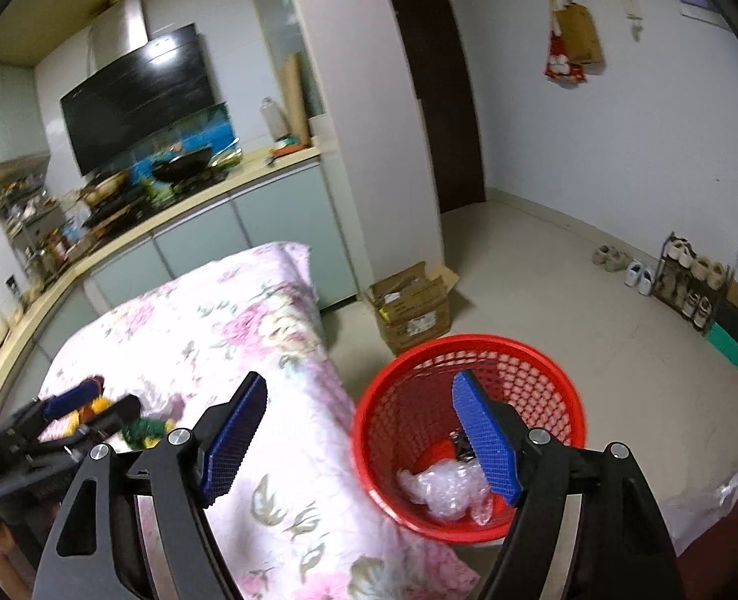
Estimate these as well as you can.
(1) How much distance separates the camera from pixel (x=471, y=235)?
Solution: Pixel (x=471, y=235) sits about 1.830 meters away.
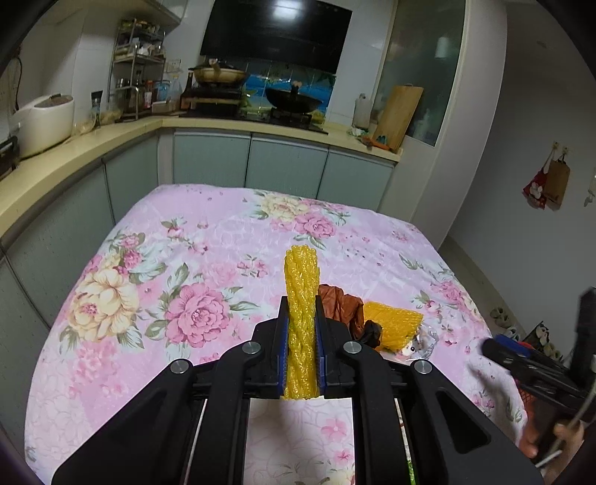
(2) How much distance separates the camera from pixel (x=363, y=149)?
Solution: Pixel (x=363, y=149) sits about 1.014 meters away.
